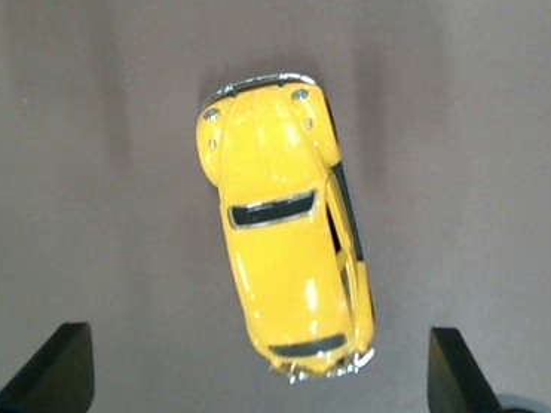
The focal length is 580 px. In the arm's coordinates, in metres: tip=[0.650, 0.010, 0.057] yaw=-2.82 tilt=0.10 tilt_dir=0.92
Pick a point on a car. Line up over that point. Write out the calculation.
Car: pixel (282, 238)
Going straight down, the gripper lands at: (275, 300)
Gap right in the image ≈ 0.002 m
Gap up in the image ≈ 0.022 m
Image right, in the arm's axes = (cos(yaw), sin(yaw)) = (cos(-2.82), sin(-2.82)) = (-0.949, -0.316)
Image up, in the arm's axes = (-sin(yaw), cos(yaw)) = (0.316, -0.949)
Move = gap right · image right + gap up · image up = 0.002 · (-0.949, -0.316) + 0.022 · (0.316, -0.949) = (0.005, -0.022) m
Goal = tip + move = (0.650, 0.010) + (0.005, -0.022) = (0.655, -0.012) m
Length of the move = √(0.005² + (-0.022)²) = 0.023 m
Lined up to begin with (within 0.02 m)? 0.023 ≥ 0.02, so no
